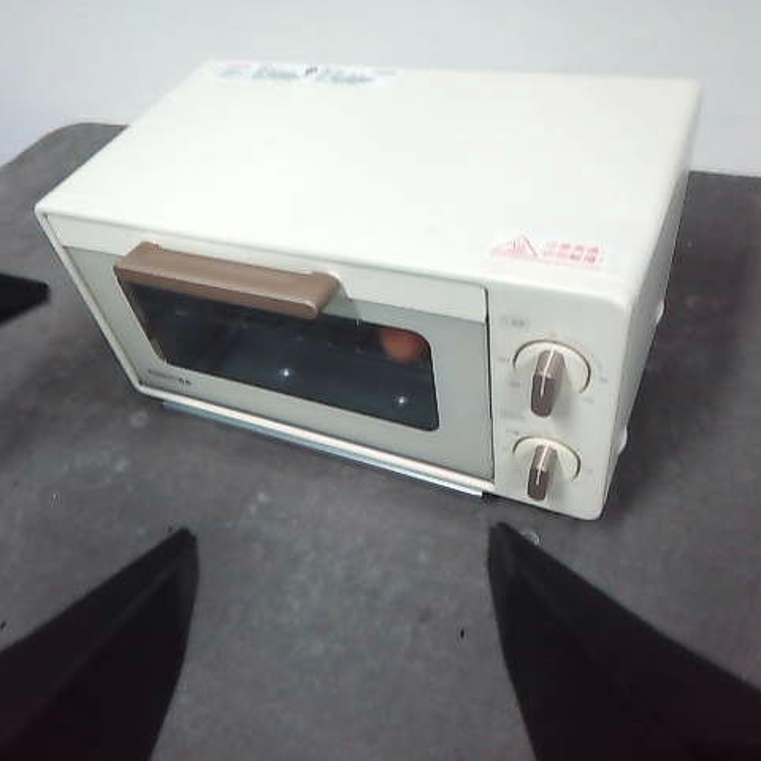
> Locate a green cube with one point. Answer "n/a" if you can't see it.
n/a
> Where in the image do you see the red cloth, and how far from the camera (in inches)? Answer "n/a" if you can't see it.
n/a
